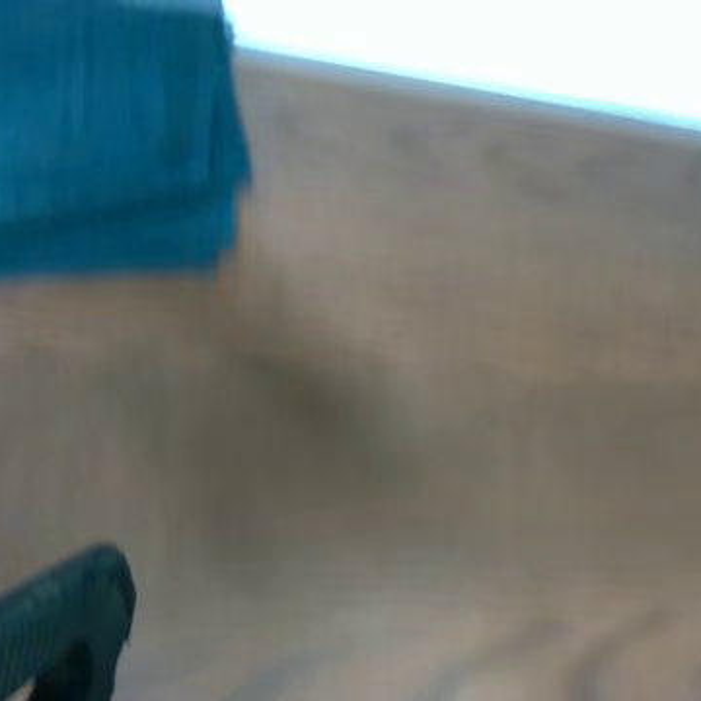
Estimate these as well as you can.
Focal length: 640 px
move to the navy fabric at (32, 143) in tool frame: 26.5 centimetres left, 1.4 centimetres up, 36.1 centimetres forward.
